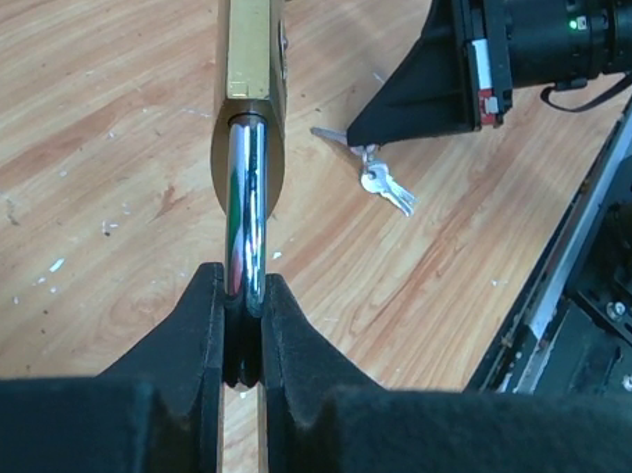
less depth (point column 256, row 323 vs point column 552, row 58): Point column 256, row 323
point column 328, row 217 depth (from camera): 15 inches
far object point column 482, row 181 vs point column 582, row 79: Point column 482, row 181
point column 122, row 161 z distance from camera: 13 inches
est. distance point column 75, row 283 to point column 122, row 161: 3 inches
